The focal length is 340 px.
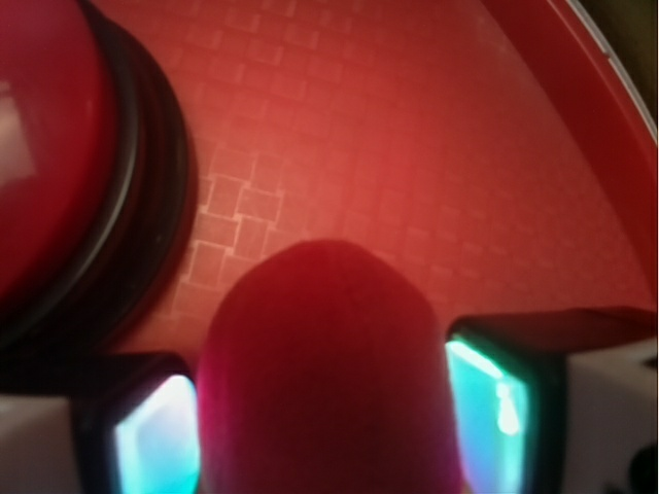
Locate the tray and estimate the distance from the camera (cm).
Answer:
[412, 135], 9.4 cm

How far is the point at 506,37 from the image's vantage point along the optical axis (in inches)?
4.08

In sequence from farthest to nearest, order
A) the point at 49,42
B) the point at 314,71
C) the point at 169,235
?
1. the point at 314,71
2. the point at 169,235
3. the point at 49,42

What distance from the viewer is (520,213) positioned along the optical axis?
0.096 metres

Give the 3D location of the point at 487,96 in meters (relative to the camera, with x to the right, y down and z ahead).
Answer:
(0.053, -0.047, 0.099)

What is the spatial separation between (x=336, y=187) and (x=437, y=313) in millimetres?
42

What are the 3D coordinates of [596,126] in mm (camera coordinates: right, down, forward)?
(89, -40, 98)

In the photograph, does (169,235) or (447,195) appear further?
(447,195)

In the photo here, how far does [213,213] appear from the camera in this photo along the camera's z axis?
0.271ft

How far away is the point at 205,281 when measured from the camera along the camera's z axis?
0.080 meters

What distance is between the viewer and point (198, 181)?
0.272ft

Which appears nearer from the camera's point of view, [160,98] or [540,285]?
[160,98]

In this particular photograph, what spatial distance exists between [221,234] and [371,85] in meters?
0.058

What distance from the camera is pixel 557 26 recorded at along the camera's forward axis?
94mm

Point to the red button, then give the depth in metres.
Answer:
[41, 154], 0.047 metres

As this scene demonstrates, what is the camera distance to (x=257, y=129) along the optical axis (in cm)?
8.7

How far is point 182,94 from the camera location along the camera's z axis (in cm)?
8.5

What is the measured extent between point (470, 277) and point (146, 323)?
0.270 feet

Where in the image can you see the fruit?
[330, 382]

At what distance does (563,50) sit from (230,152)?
0.348ft
